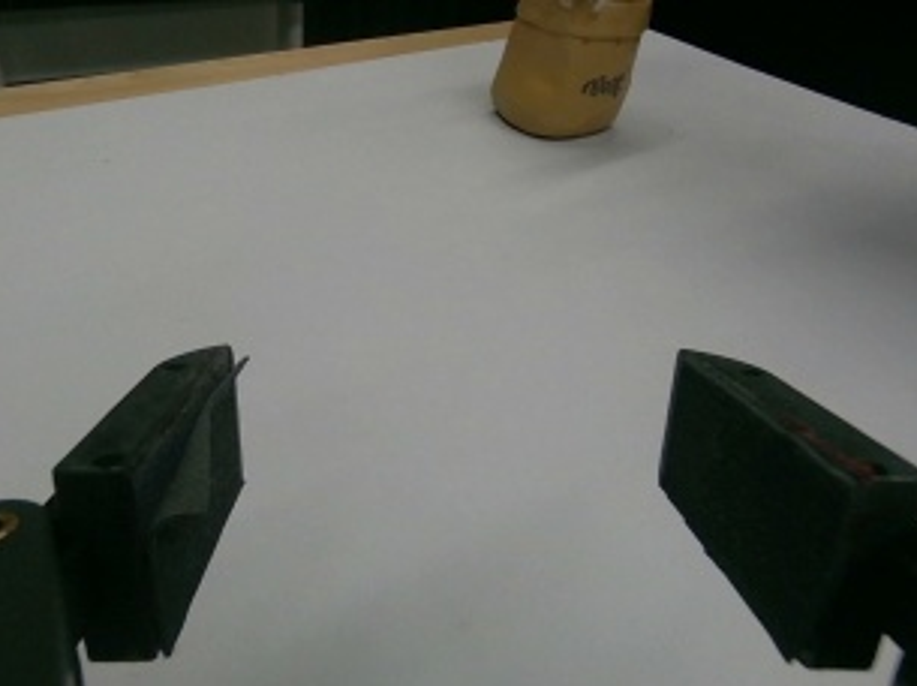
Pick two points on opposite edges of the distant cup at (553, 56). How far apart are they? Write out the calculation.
Physical span ≈ 8.0 cm
Edge pixels: (507, 43), (631, 80)
Span in the image = √((631 − 507)² + (80 − 43)²) = 129 px
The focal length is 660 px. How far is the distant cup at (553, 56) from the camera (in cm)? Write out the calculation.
Distance from the camera = focal length × physical span ÷ span in the image = 660 × 8.0 ÷ 129 = 40.9 cm
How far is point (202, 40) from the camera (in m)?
1.660
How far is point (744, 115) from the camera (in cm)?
47.4
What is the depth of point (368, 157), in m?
0.366
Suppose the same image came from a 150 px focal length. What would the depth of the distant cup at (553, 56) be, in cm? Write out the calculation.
Distance from the camera = focal length × physical span ÷ span in the image = 150 × 8.0 ÷ 129 = 9.3 cm
